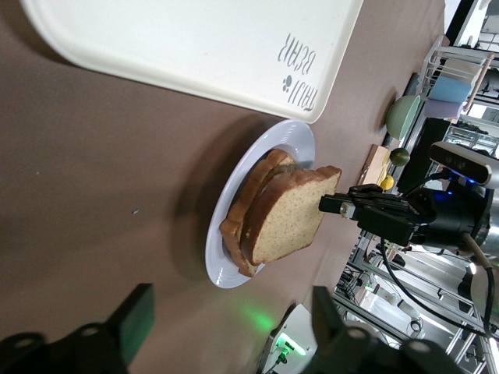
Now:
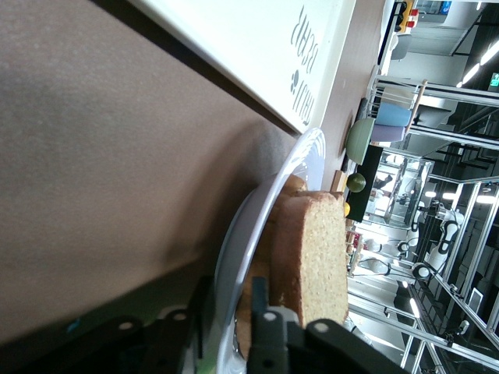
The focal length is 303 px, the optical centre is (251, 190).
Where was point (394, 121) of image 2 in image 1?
[451, 97]
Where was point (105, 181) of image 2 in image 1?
[149, 152]
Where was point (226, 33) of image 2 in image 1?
[215, 74]
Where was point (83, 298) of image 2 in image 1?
[139, 200]
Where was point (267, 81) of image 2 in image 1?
[254, 90]
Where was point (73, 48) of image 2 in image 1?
[136, 103]
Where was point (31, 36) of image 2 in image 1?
[123, 103]
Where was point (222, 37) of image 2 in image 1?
[212, 76]
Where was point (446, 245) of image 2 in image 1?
out of view
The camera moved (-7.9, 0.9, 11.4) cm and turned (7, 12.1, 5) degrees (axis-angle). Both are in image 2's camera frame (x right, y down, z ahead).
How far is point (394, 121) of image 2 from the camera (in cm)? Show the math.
In image 1: (451, 97)
Lens distortion: small
Without the rotation = (451, 97) rotated by (-7, -12.1, -5) degrees = (359, 131)
Disparity in x = 359 - 394 = -35 px
Pixels from centre = 359 - 251 = 108 px
Depth = (focal length * move right - pixels from centre * move ahead) / disparity = (303 * (-7.9) - 108 * 11.4) / (-35) = (-2393.7 - 1231.2) / (-35) = -3624.9 / (-35) = 103.6 cm
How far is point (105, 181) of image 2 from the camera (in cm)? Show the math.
In image 1: (149, 152)
Lens distortion: small
Without the rotation = (149, 152) rotated by (-7, -12.1, -5) degrees = (70, 200)
Disparity in x = 70 - 105 = -35 px
Pixels from centre = 70 - 251 = -181 px
Depth = (focal length * move right - pixels from centre * move ahead) / disparity = (303 * (-7.9) - (-181) * 11.4) / (-35) = (-2393.7 - (-2063.4)) / (-35) = -330.3 / (-35) = 9.4 cm
